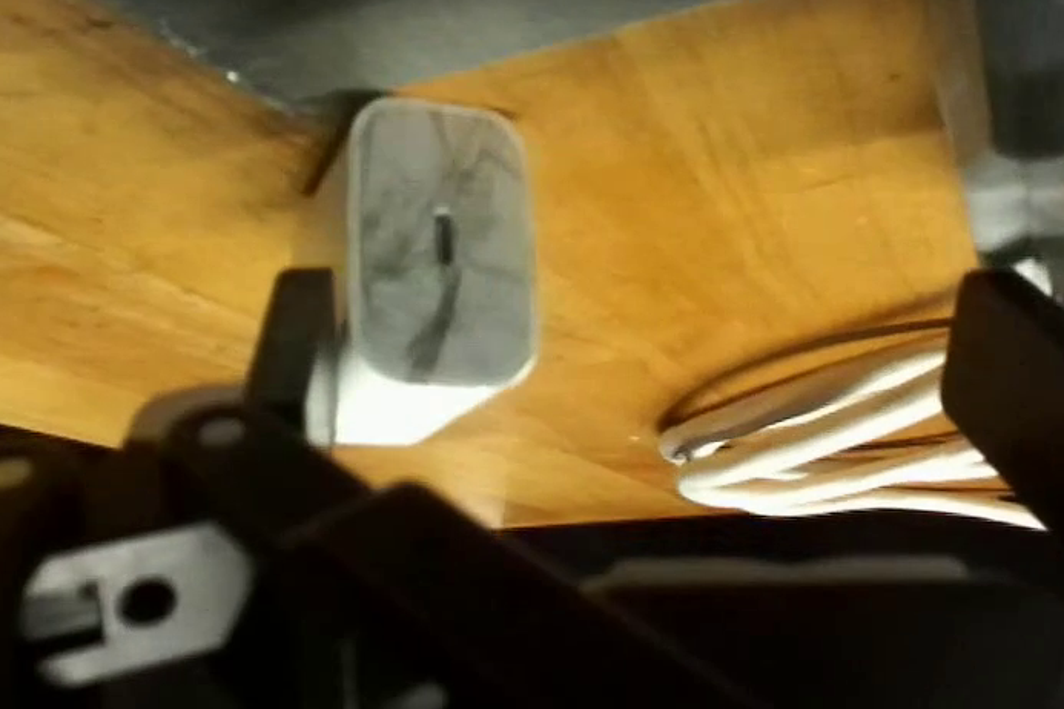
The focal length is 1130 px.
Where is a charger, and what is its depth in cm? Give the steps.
Pixel: (426, 269)
Edge pixels: (340, 269), (537, 294)
Apparent size = √((537 - 340)² + (294 - 269)²) = 199 px
Physical size ≈ 2.8 cm
Depth = focal length × physical size / apparent size = 1130 × 2.8 / 199 = 15.9 cm
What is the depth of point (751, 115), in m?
0.17
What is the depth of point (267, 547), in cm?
9.3
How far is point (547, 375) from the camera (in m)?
0.32
